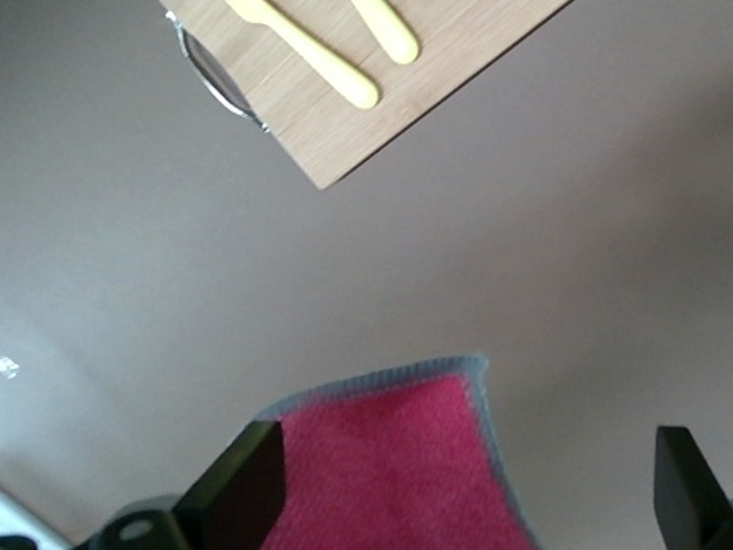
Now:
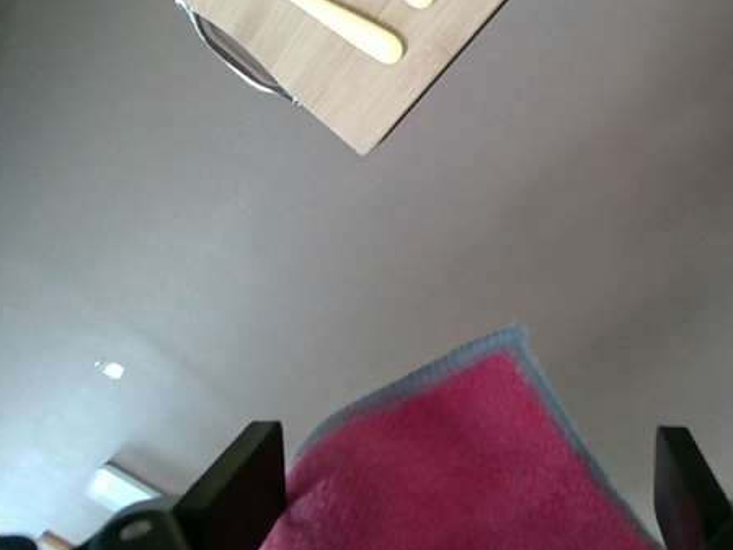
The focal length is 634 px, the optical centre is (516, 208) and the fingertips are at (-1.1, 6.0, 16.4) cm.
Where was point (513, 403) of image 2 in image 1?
[455, 423]
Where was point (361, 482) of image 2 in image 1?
[311, 471]
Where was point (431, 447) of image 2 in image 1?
[375, 448]
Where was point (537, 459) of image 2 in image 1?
[464, 478]
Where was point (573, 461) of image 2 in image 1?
[494, 486]
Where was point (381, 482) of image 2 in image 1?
[328, 474]
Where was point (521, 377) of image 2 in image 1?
[468, 402]
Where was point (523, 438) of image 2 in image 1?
[456, 456]
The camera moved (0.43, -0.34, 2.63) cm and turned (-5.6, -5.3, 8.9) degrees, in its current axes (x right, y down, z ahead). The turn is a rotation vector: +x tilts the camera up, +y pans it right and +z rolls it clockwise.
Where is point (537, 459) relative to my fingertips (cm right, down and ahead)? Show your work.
Same point in image 1: (464, 478)
Lens distortion: small
Corrected for the turn = (464, 478) rotated by (5.6, 5.3, -8.9) degrees = (560, 408)
Parallax in y = 408 − 459 = -51 px
Pixels from centre = 408 − 208 = 200 px
Depth = (focal length × move down − pixels from centre × move ahead) / parallax = (634 × (-0.34) − 200 × 2.63) / (-51) = (-215.56 − 526) / (-51) = -741.56 / (-51) = 14.5 cm
Right of the camera = (x − centre x) × depth / focal length = (537 − 516) × 14.5 / 634 = 0.5 cm
Down from the camera = (y − centre y) × depth / focal length = (459 − 208) × 14.5 / 634 = 5.7 cm
Offset = (right, down, depth) − fingertips = (0.5, 5.7, 14.5) − (-1.1, 6.0, 16.4) = (1.6, -0.3, -1.9) cm
Between the fingers? yes
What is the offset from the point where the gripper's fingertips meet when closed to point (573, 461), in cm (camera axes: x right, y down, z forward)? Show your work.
Same point in image 1: (494, 486)
Lens distortion: small
Corrected for the turn = (494, 486) rotated by (5.6, 5.3, -8.9) degrees = (589, 412)
Parallax in y = 412 − 461 = -49 px
Pixels from centre = 412 − 208 = 204 px
Depth = (focal length × move down − pixels from centre × move ahead) / parallax = (634 × (-0.34) − 204 × 2.63) / (-49) = (-215.56 − 536.52) / (-49) = -752.08 / (-49) = 15.3 cm
Right of the camera = (x − centre x) × depth / focal length = (573 − 516) × 15.3 / 634 = 1.4 cm
Down from the camera = (y − centre y) × depth / focal length = (461 − 208) × 15.3 / 634 = 6.1 cm
Offset = (right, down, depth) − fingertips = (1.4, 6.1, 15.3) − (-1.1, 6.0, 16.4) = (2.5, 0.1, -1.1) cm
Between the fingers? maybe
